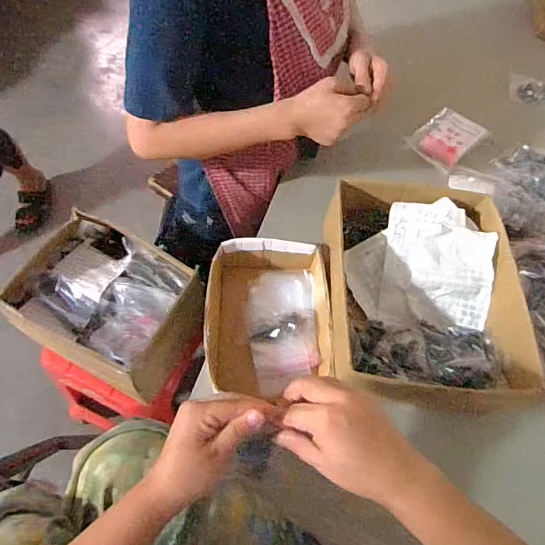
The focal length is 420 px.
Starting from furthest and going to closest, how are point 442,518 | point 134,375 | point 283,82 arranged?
point 134,375
point 283,82
point 442,518

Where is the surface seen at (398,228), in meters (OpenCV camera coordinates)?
(0.198, -0.070, 0.671)

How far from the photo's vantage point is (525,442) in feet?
2.071

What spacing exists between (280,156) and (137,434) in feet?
1.743

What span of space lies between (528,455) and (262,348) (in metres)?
0.411

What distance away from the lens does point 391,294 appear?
2.268 ft

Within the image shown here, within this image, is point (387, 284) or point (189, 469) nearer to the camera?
point (189, 469)

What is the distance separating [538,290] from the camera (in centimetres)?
66.8

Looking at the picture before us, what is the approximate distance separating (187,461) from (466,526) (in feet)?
0.747

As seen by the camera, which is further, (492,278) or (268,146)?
(268,146)

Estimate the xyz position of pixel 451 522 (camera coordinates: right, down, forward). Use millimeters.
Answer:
(141, 196, 344)

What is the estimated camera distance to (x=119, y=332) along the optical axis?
2.455 ft

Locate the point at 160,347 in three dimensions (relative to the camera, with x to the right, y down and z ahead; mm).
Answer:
(-219, 144, 811)

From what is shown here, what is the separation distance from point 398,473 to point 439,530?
5.2 centimetres

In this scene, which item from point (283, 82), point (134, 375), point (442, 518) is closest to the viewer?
point (442, 518)

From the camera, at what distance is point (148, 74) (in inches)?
23.79

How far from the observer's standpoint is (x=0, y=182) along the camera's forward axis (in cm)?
161.3

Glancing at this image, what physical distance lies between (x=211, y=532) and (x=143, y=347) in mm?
362

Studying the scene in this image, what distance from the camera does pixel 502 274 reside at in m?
0.638

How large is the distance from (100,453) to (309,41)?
63.4 cm

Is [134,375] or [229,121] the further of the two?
[134,375]

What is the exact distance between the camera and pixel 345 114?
63.1 cm

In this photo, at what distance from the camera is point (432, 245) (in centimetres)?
66.3
